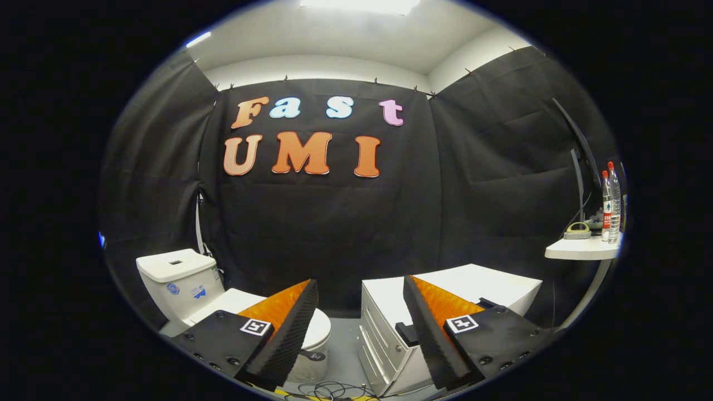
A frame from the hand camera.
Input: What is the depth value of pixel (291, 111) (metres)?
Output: 1.074 metres.
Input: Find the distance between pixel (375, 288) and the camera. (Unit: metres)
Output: 0.488 metres.
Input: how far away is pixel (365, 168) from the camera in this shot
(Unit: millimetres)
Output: 1140 millimetres.
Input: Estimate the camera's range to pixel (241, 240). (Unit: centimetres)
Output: 104.9 centimetres.
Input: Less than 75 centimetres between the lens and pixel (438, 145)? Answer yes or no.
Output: No.
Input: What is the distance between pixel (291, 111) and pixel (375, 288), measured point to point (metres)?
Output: 1.335 metres.
